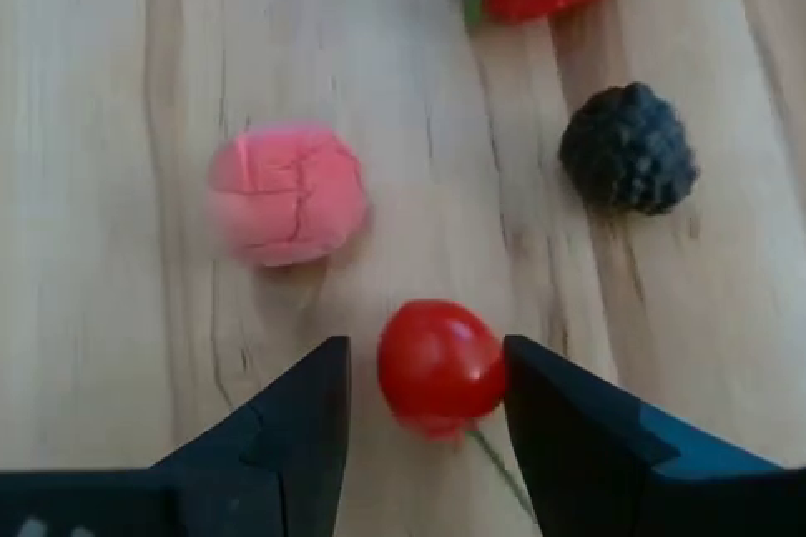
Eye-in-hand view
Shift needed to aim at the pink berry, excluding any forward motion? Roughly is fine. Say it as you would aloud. left by three centimetres, up by three centimetres
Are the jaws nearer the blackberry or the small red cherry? the small red cherry
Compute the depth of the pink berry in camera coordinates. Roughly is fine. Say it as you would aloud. ten centimetres
